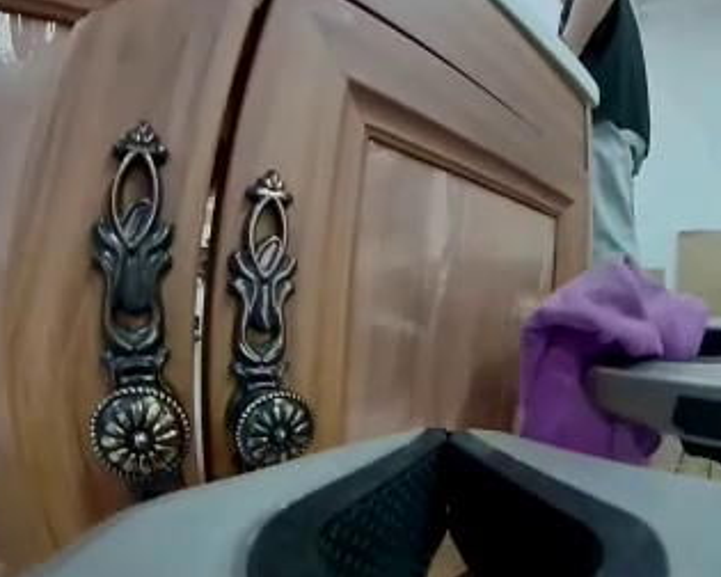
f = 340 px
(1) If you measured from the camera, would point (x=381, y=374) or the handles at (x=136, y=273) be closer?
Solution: Should be the handles at (x=136, y=273).
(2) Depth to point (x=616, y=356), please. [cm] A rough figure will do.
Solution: Point (x=616, y=356) sits about 14 cm away.
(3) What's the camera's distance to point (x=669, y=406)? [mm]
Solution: Depth: 109 mm.
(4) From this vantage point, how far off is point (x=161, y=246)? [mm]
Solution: 89 mm from the camera.
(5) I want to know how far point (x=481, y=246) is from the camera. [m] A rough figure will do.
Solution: That's 0.18 m.
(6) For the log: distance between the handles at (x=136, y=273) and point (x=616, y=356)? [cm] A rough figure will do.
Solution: ~19 cm
